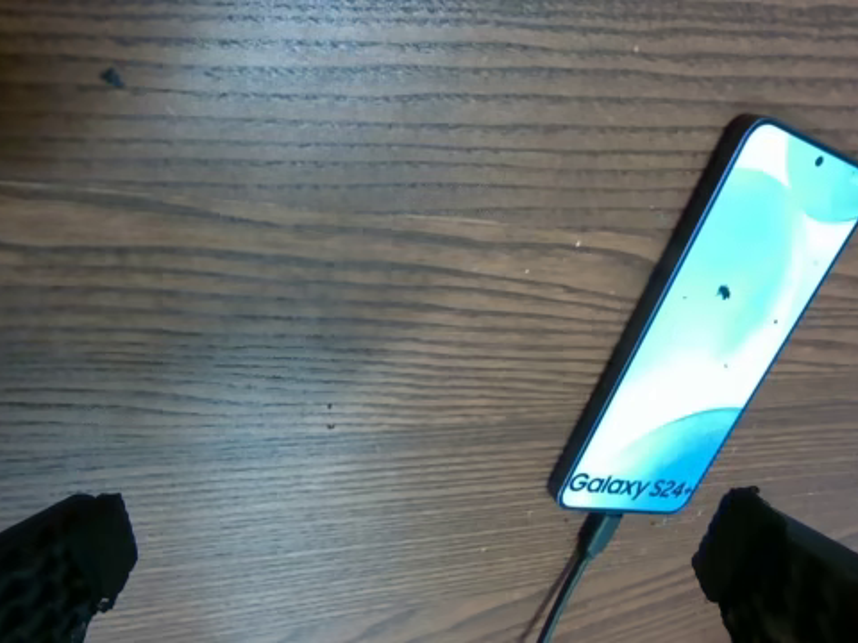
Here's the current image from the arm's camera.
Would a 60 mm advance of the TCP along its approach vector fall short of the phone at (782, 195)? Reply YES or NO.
YES.

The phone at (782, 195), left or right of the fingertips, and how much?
134 mm to the right.

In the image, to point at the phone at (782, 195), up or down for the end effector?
Up.

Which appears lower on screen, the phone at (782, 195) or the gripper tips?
The gripper tips.

